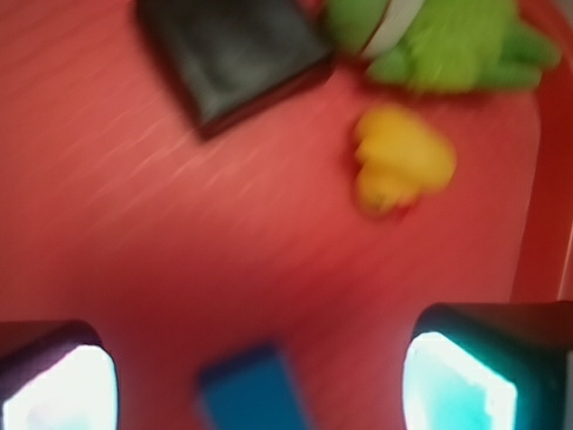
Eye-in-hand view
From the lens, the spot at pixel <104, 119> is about 11.9 cm away.
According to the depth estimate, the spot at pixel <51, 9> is 11.3 cm from the camera.
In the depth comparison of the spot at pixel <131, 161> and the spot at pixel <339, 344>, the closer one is the spot at pixel <131, 161>.
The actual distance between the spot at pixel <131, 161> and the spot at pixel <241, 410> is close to 8.7 cm.
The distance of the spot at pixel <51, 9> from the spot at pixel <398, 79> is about 11.5 cm.
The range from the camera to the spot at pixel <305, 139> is 13.7 cm.
